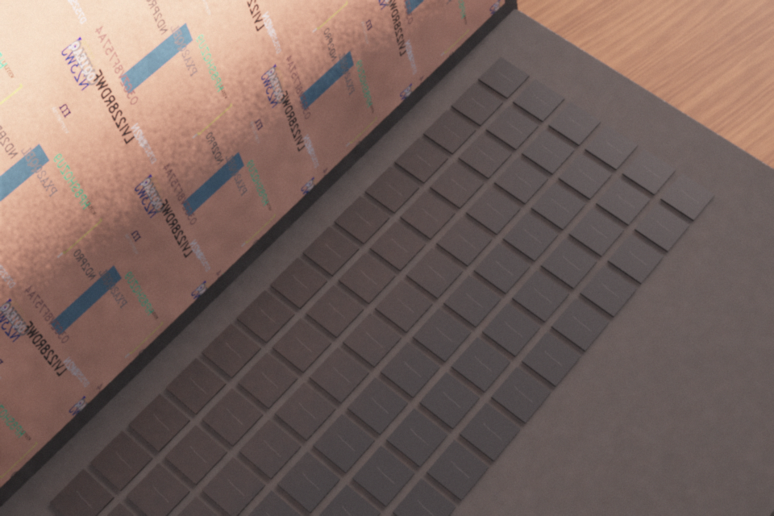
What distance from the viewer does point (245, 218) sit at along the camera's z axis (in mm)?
424

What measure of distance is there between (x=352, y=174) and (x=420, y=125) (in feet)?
0.125

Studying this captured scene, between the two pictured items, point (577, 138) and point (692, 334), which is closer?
point (692, 334)

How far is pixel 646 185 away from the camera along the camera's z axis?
1.504 ft

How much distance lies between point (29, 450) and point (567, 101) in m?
0.261

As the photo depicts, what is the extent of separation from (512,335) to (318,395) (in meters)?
0.077

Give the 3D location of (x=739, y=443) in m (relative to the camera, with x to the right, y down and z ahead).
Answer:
(0.129, 0.068, 0.406)

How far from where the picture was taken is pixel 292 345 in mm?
423

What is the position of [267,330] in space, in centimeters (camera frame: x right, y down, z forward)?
(-4.6, 2.8, 42.6)

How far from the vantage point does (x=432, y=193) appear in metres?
0.458

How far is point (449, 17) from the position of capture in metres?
0.468

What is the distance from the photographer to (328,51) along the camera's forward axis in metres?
0.417

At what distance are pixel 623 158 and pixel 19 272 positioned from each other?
0.248 meters

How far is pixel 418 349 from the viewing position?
0.424 metres

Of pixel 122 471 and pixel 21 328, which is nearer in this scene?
pixel 21 328

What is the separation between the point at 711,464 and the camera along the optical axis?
402 mm

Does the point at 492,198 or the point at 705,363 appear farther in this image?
the point at 492,198
